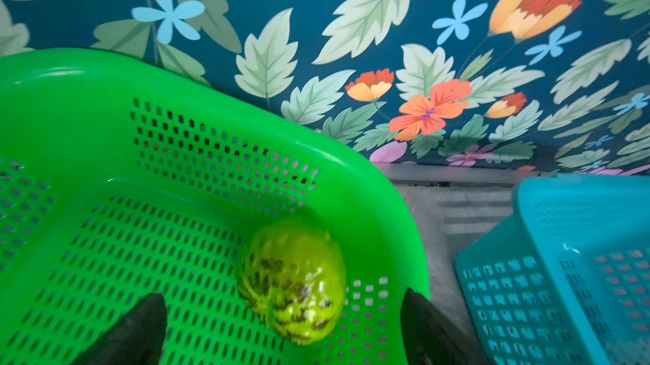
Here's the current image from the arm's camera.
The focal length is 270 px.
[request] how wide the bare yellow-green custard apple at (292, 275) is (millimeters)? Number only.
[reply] 67
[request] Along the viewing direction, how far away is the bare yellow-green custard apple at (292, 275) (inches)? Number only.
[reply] 6.3
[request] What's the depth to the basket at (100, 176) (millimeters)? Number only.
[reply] 213
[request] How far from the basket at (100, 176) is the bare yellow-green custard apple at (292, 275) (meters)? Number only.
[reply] 0.169
